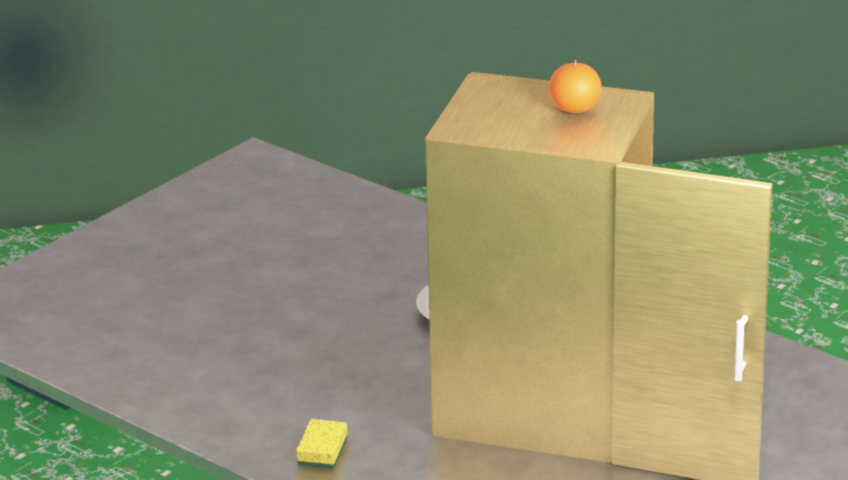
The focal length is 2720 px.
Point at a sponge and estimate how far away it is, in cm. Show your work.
Location: (322, 443)
Edges: (301, 441), (343, 445)
Size in pixels = sqrt((343 - 301)^2 + (445 - 441)^2) = 42 px
Real size: about 6.8 cm
Depth = focal length * real size / size in pixels = 2720 * 6.8 / 42 = 440.4 cm
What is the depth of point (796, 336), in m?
6.387
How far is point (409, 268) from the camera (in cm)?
490.0
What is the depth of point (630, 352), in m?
4.217
